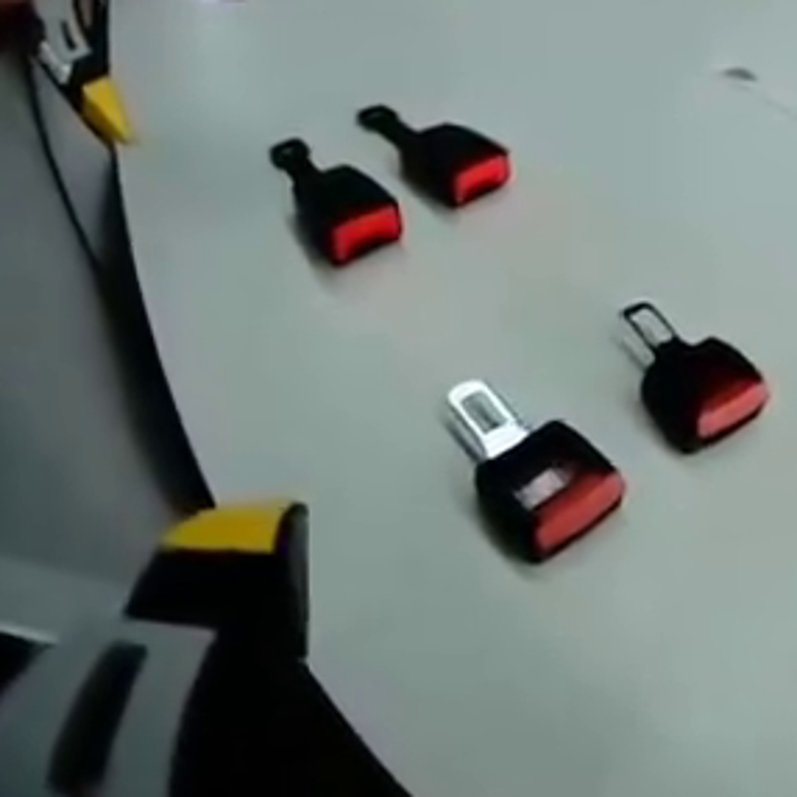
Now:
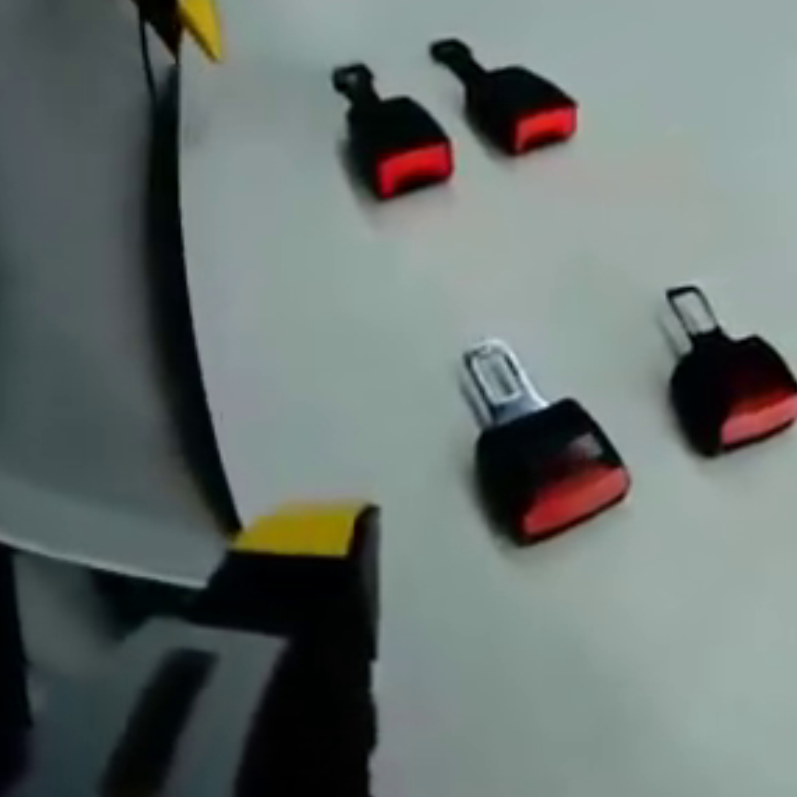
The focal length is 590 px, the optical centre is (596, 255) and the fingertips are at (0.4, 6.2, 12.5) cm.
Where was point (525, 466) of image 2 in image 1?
[524, 489]
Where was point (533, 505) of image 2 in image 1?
[539, 523]
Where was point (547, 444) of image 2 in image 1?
[541, 465]
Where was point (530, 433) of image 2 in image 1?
[523, 457]
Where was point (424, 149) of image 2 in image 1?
[374, 212]
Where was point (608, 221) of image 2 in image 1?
[555, 255]
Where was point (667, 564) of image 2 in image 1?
[672, 557]
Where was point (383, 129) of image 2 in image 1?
[328, 199]
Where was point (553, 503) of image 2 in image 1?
[557, 517]
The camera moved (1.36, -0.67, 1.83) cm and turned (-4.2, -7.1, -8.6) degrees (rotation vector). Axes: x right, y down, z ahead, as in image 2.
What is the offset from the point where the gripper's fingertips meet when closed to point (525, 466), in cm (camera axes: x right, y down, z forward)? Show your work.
Same point in image 1: (524, 489)
Lens distortion: too large to triangulate
Estimated depth ≈ 20.6 cm
Right of the camera ≈ -2.6 cm
Down from the camera ≈ 7.8 cm
From the fingertips = (right, down, depth) − fingertips = (-2.6, 7.8, 20.6) − (0.4, 6.2, 12.5) = (-3.0, 1.6, 8.1) cm
Between the fingers? no
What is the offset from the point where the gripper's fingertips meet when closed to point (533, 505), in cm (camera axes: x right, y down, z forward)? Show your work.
Same point in image 1: (539, 523)
Lens distortion: too large to triangulate
Estimated depth ≈ 19.8 cm
Right of the camera ≈ -2.3 cm
Down from the camera ≈ 9.0 cm
From the fingertips = (right, down, depth) − fingertips = (-2.3, 9.0, 19.8) − (0.4, 6.2, 12.5) = (-2.7, 2.8, 7.3) cm
Between the fingers? no
